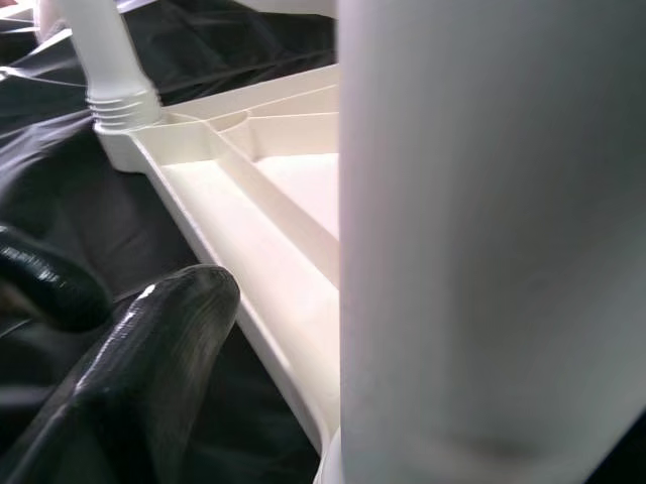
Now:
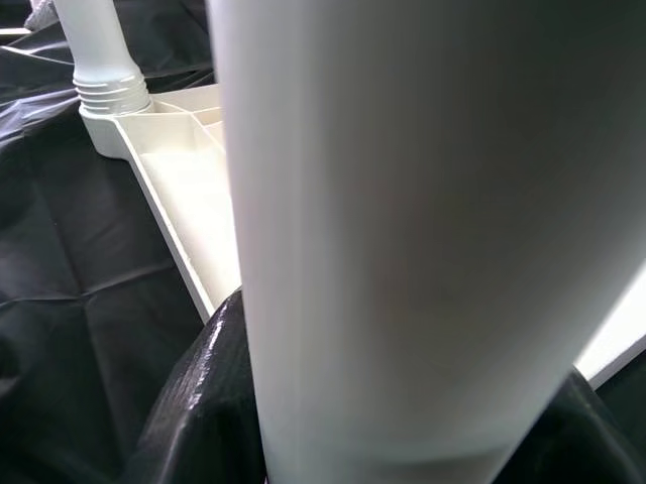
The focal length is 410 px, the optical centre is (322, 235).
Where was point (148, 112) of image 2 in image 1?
[163, 124]
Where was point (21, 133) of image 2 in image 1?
[40, 155]
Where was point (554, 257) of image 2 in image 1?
out of view
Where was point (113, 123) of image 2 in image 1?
[129, 137]
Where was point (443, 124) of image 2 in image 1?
out of view
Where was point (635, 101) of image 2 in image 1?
out of view
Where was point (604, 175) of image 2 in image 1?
out of view
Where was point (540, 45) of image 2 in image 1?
out of view
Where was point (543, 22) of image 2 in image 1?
out of view
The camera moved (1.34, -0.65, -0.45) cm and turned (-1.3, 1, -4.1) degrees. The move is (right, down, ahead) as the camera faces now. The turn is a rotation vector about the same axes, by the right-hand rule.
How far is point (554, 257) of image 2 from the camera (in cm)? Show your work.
Same point in image 1: out of view, so can't triangulate
Estimated depth ≈ 5.0 cm
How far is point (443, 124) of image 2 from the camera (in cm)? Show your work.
Same point in image 1: out of view, so can't triangulate
Estimated depth ≈ 4.2 cm
